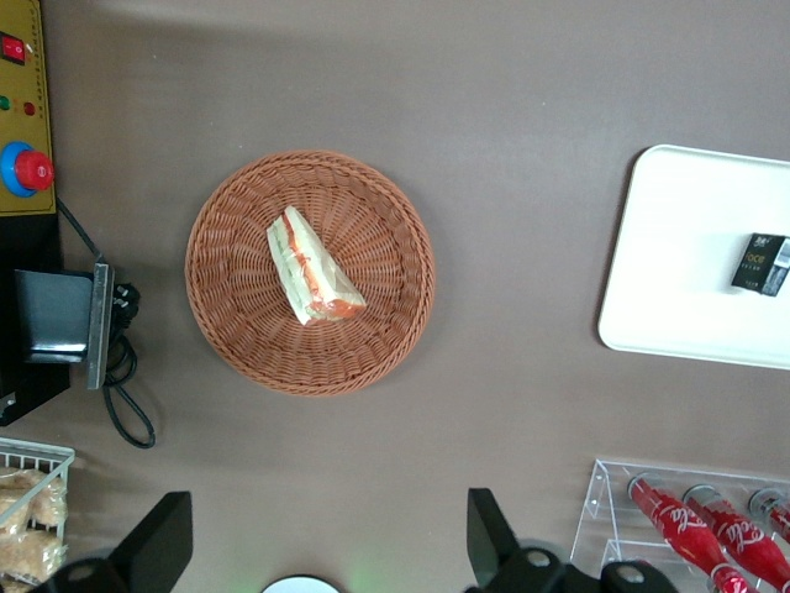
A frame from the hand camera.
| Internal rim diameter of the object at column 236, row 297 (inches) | 10.8 |
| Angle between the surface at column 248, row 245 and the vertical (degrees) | 86 |
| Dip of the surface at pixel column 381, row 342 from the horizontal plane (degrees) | 49 |
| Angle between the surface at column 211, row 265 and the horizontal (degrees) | 55 |
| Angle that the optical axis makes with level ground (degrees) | 78 |
